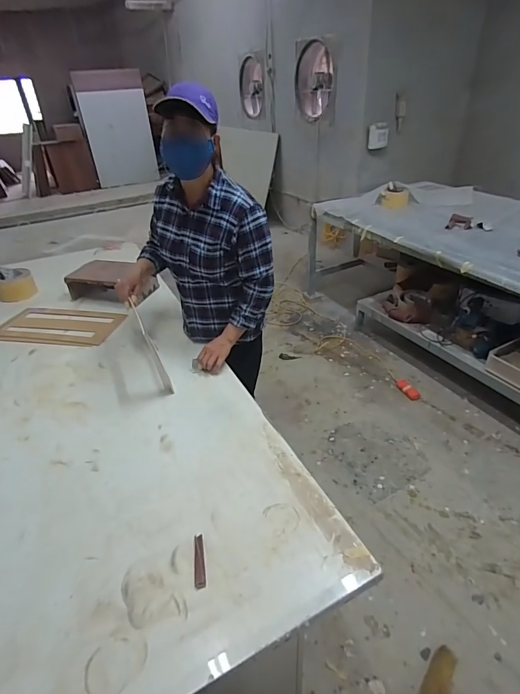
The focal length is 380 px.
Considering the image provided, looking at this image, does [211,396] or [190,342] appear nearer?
[211,396]

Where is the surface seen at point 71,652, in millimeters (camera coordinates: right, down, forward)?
(-341, 554, 696)

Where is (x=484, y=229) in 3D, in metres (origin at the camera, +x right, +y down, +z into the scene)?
(1.395, -0.729, 2.384)

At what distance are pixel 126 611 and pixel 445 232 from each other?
2542 mm

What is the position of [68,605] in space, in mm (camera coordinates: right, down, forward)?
(-380, 512, 760)

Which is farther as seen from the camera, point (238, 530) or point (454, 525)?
point (454, 525)

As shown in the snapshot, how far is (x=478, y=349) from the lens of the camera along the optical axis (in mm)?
2197

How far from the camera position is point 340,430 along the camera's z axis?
2.14m

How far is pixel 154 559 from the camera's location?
81.7 centimetres

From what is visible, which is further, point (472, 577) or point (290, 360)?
point (290, 360)

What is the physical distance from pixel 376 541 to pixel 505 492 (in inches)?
31.75

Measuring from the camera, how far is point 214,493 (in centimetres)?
93.6

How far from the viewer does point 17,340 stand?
5.414 feet

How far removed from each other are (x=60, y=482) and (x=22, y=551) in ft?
0.56

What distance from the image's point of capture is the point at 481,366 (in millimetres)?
2151

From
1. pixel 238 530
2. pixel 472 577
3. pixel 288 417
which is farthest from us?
pixel 288 417

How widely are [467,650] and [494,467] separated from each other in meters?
0.96

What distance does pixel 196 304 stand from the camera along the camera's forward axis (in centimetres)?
142.1

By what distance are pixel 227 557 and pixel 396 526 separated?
1119 millimetres

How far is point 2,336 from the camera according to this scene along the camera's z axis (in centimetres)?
168.6

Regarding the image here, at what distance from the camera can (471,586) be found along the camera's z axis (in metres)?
1.46

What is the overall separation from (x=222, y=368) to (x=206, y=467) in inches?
17.24

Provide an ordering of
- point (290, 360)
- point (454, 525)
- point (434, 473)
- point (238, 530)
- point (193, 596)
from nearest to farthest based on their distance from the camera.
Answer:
1. point (193, 596)
2. point (238, 530)
3. point (454, 525)
4. point (434, 473)
5. point (290, 360)
